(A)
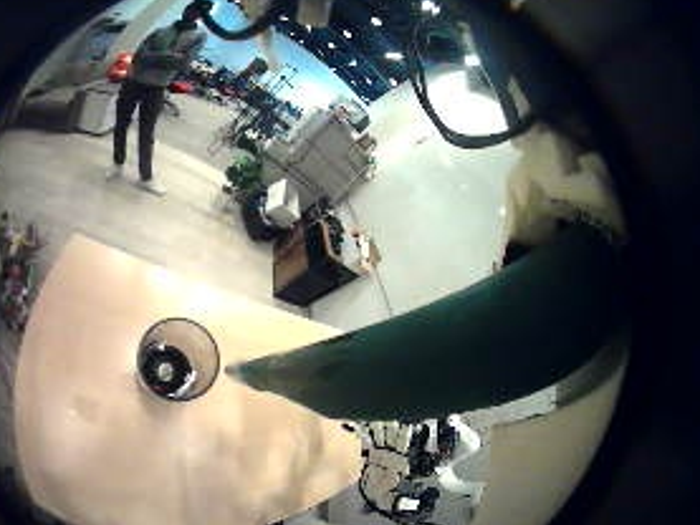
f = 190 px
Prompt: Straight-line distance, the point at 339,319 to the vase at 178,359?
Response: approx. 144.8cm

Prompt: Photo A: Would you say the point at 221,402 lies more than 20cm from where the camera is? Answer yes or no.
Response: yes

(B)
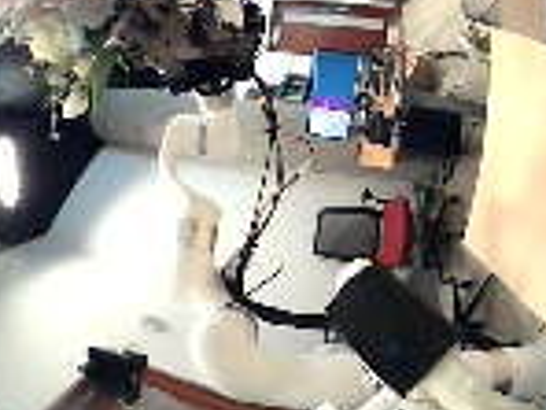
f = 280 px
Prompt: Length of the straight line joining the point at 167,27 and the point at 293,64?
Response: approx. 380.2cm

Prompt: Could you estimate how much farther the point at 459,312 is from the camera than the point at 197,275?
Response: approx. 98.9cm

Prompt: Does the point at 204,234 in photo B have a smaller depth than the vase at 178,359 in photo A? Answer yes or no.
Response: no

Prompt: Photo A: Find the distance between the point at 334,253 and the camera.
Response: approx. 156.5cm

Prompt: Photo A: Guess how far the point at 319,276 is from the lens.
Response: approx. 162.4cm

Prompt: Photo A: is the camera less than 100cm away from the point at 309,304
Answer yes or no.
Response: no

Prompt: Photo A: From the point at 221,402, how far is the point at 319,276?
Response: approx. 133.3cm

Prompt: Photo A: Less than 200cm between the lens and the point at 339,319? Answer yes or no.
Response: yes

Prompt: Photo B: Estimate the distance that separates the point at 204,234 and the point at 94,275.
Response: approx. 214.7cm

